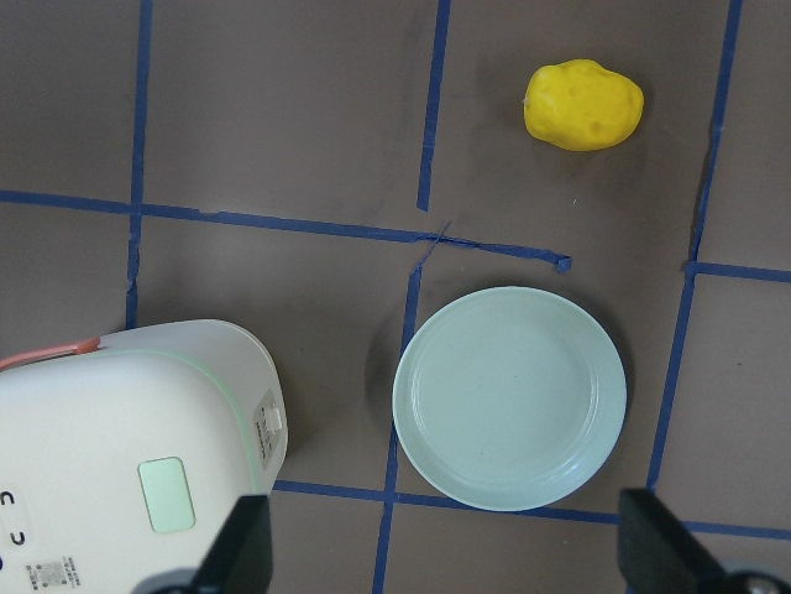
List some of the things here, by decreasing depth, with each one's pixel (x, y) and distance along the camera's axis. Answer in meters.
- light green plate: [506, 399]; 0.505 m
- yellow lumpy object: [574, 104]; 0.424 m
- white rice cooker: [122, 462]; 0.329 m

